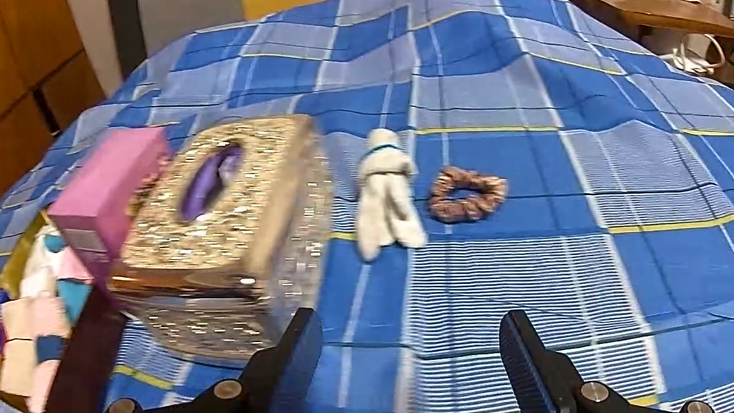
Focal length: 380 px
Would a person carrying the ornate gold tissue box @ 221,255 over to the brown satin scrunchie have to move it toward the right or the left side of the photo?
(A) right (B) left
A
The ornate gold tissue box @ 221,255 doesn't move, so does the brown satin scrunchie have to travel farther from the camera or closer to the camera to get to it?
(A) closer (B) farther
A
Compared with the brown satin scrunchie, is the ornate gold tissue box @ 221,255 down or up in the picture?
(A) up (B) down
B
